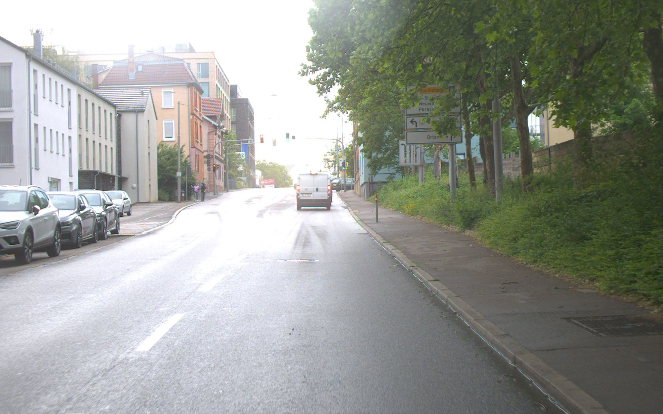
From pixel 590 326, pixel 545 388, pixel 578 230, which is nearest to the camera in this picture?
pixel 545 388

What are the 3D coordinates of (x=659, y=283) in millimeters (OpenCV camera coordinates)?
(3833, 925, 13752)

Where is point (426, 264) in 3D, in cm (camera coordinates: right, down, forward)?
(175, 111, 2123)

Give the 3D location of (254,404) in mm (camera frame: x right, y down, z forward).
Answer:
(-529, 1414, 8326)

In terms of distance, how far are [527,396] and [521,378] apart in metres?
0.91

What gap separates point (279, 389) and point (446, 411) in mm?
1376

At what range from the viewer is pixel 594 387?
27.5 feet

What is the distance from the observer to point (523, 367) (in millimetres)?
9883

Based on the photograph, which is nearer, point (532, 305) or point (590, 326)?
point (590, 326)

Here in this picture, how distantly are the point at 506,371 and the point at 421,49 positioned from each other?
16.1 meters

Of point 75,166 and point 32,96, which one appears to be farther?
point 75,166

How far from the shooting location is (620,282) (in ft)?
50.2

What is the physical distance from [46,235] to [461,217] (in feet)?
54.3

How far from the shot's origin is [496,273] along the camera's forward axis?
18698mm

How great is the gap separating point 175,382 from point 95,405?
109 centimetres

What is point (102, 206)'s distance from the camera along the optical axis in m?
32.0

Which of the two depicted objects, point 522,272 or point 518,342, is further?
point 522,272

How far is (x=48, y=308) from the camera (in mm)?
14490

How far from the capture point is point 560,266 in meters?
18.6

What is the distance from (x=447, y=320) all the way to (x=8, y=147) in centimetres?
4800

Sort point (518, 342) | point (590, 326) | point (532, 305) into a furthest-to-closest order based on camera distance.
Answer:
point (532, 305) > point (590, 326) > point (518, 342)

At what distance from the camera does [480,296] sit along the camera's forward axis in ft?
49.9

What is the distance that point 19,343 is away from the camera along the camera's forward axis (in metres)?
11.4
